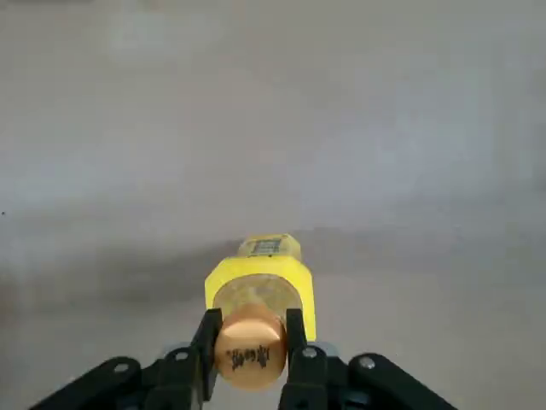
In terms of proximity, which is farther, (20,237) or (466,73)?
(466,73)

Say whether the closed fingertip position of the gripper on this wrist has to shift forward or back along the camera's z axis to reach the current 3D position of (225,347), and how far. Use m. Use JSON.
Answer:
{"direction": "back", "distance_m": 0.029}

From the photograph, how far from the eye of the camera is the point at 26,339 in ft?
1.409

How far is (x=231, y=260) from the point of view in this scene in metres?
0.191

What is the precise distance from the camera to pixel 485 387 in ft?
1.502

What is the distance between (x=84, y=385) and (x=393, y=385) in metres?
0.087

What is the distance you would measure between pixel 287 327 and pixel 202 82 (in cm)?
38.8

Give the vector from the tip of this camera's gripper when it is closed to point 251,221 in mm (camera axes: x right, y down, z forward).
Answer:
(-22, -34, 286)

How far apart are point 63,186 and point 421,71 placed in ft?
1.661

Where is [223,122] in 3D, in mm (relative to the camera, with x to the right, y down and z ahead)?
(-68, -112, 440)

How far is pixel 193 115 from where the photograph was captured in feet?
1.436

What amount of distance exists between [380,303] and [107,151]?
0.417 metres

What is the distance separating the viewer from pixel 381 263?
45.1 centimetres

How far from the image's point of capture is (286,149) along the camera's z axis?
0.444 metres

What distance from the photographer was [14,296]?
16.85 inches

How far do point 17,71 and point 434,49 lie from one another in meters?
0.558

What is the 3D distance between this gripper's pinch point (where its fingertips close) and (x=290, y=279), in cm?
3.2

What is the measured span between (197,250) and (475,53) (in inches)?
18.51

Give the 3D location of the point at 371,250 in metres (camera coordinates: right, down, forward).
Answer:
(0.133, 0.060, 0.450)

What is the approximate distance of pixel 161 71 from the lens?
0.436 meters

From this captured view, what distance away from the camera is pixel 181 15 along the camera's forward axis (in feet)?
1.438

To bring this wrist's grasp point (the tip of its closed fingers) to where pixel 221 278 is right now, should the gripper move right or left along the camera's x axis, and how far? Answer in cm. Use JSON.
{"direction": "left", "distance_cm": 2.0}

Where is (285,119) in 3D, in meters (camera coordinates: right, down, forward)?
(0.015, -0.117, 0.444)
